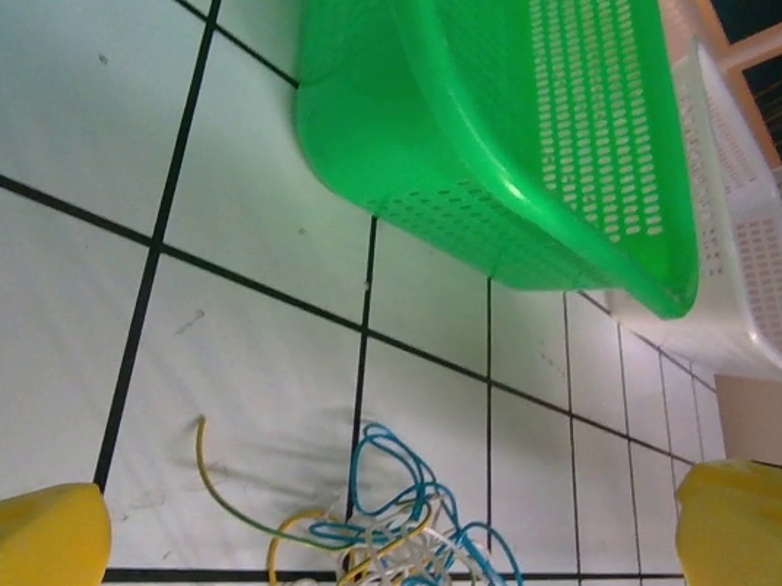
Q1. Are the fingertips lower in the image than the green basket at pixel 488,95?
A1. yes

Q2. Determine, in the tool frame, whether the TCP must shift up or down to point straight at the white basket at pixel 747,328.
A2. down

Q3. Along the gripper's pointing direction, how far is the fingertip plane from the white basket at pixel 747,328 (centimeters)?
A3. 26.9

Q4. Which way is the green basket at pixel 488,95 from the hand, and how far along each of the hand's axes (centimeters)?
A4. right by 6.8, up by 2.5 and forward by 34.0

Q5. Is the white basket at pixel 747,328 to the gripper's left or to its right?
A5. right

